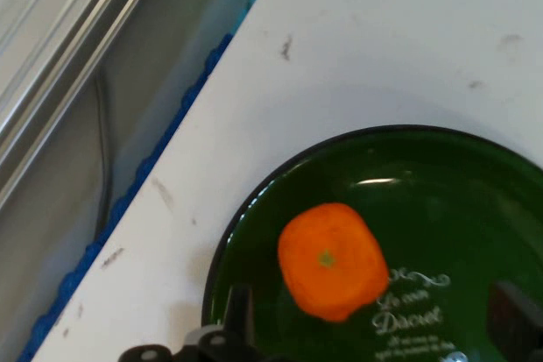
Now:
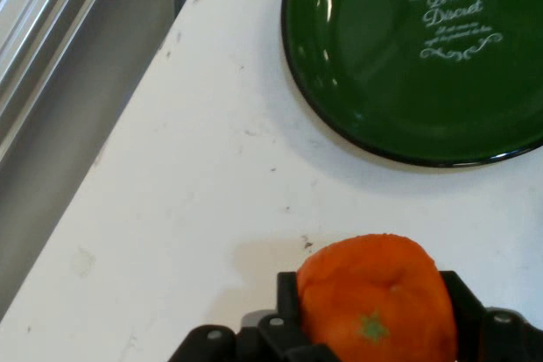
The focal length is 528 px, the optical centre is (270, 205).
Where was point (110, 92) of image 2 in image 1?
[23, 271]
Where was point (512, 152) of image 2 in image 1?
out of view
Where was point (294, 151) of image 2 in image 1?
out of view
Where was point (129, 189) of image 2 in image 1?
out of view
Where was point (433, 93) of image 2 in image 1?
out of view
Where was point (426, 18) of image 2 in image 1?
[375, 323]
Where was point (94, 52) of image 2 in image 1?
[1, 240]
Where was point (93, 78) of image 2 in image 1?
[0, 266]
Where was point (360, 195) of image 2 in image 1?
out of view
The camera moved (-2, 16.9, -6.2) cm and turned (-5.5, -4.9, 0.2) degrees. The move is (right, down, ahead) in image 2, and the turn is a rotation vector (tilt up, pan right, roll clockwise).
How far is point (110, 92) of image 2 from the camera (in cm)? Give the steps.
Match in image 1: (23, 271)
Lens distortion: small
Without the rotation = (23, 271) rotated by (5.5, 4.9, -0.2) degrees = (78, 219)
Parallax in y = 219 - 92 = 127 px
Pixels from centre = 219 - 205 = 14 px
Depth = (focal length * move down - pixels from centre * move ahead) / parallax = (528 * 16.9 - 14 * (-6.2)) / 127 = (8923.2 - (-86.8)) / 127 = 9010 / 127 = 70.9 cm
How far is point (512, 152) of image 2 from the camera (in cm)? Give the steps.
Match in image 1: out of view, so can't triangulate
Depth ~ 32.3 cm
